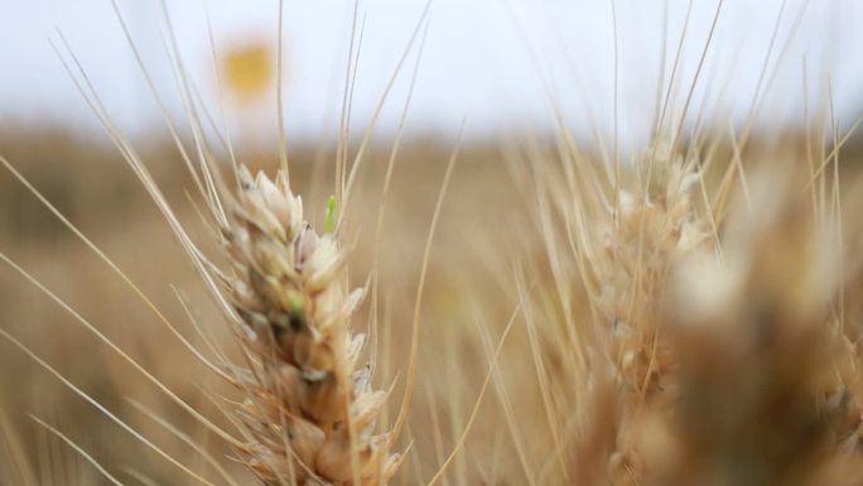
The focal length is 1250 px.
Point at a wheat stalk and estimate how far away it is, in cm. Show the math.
Location: (299, 347)
Edge pixels: (259, 173), (332, 481)
Size in the image = √((332 − 259)² + (481 − 173)²) = 317 px
True size ≈ 4.6 cm
Distance = focal length × true size ÷ size in the image = 1250 × 4.6 ÷ 317 = 18.1 cm
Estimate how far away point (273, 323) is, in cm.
17.7
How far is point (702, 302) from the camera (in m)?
0.121
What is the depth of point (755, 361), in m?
0.121
